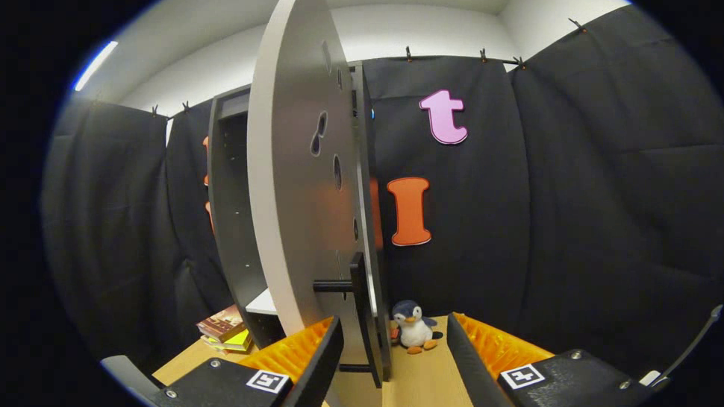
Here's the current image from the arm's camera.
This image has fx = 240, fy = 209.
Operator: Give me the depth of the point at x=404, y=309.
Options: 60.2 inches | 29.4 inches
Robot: 29.4 inches
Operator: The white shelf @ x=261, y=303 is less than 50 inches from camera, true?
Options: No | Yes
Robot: Yes
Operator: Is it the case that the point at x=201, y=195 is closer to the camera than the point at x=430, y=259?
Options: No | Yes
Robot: No
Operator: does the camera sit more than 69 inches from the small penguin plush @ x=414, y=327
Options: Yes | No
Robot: No
